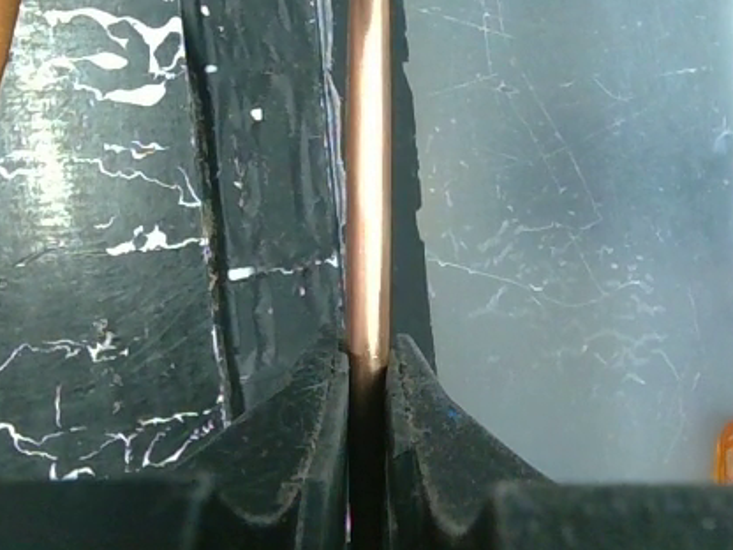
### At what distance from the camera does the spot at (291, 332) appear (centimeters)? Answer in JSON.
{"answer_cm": 38.3}

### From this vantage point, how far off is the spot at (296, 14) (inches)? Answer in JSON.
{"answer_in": 14.8}

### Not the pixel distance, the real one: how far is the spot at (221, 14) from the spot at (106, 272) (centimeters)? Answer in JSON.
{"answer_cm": 13.1}

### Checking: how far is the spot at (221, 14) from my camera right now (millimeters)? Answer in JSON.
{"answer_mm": 355}

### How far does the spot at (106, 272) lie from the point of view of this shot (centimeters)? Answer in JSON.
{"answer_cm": 32.7}

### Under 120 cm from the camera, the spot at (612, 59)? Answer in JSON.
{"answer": true}

